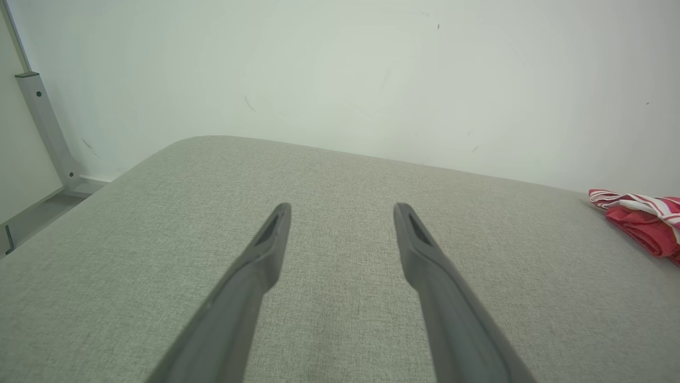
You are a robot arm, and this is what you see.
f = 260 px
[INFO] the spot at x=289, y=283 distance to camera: 21.8 cm
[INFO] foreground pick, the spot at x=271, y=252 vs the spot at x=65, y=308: the spot at x=271, y=252
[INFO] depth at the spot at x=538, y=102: 59.3 cm
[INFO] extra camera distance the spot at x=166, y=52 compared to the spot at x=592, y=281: 30.0 cm
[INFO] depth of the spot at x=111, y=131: 66.1 cm
